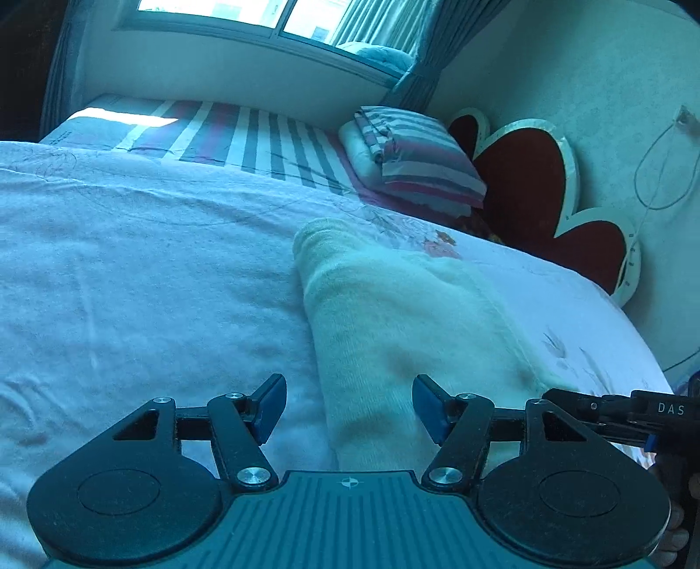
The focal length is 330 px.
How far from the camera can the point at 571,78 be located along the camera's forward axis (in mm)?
1049

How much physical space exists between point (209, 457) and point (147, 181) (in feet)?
0.880

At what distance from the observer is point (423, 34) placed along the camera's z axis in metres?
1.330

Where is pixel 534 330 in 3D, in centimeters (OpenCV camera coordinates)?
(23.7, 3.5, 36.9)

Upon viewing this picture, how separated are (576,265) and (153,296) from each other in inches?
52.72

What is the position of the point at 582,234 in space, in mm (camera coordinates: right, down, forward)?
(917, -266, 1024)

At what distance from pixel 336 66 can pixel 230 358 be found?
1.867 metres

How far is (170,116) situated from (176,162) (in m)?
1.254

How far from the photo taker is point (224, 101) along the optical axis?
1.455 metres

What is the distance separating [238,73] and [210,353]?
5.902ft

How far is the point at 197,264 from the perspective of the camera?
0.719 feet

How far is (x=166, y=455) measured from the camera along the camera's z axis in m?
0.061

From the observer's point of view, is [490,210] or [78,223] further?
[490,210]

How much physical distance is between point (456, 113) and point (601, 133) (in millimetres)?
988

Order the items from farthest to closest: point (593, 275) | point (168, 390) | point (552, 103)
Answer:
1. point (552, 103)
2. point (593, 275)
3. point (168, 390)

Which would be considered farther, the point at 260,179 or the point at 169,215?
the point at 260,179

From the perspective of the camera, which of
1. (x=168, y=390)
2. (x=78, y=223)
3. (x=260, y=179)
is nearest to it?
(x=168, y=390)

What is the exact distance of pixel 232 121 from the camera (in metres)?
1.312

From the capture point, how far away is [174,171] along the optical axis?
11.48 inches

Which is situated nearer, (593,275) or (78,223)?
(78,223)

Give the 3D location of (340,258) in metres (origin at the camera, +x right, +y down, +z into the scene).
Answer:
(-0.005, -0.029, 0.212)

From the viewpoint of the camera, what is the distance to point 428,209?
1.343 metres

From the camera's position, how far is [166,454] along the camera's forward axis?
0.202 feet
